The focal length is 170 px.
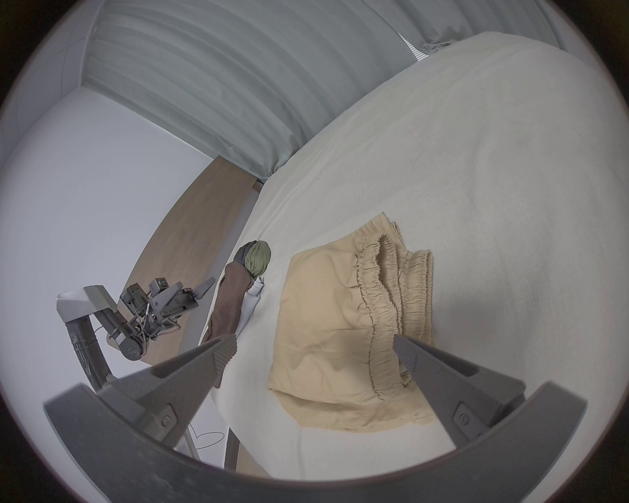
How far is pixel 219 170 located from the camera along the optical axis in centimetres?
115.6

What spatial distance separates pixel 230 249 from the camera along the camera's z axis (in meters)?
1.05

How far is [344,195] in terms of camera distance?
36.8 cm

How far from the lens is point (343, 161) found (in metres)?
0.46

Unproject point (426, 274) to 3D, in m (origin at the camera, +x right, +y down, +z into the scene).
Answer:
(0.111, 0.022, 0.149)

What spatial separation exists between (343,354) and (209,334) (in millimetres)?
580

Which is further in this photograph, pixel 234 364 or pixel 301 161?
pixel 301 161

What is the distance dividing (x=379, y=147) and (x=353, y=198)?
0.16m

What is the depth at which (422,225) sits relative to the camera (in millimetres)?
195

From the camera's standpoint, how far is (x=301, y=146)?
1.11m

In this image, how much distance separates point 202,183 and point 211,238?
1.424ft

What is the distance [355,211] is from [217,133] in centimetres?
139.2

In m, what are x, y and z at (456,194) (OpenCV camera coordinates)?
(0.180, -0.073, 0.169)

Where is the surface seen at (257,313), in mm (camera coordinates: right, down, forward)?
(-147, 161, 421)

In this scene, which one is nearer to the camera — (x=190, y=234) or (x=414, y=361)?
(x=414, y=361)

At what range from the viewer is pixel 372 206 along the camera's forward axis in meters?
0.28

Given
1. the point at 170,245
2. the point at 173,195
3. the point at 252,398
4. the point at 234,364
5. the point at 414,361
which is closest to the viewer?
the point at 414,361

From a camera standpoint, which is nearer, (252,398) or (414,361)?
(414,361)

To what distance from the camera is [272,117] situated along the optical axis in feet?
3.04

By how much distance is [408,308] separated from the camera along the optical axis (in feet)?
0.51

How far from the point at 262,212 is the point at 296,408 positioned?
0.86 meters

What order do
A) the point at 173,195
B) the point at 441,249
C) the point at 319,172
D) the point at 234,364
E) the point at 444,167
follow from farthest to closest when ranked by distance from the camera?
the point at 173,195
the point at 319,172
the point at 234,364
the point at 444,167
the point at 441,249

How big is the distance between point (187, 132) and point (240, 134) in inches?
18.00
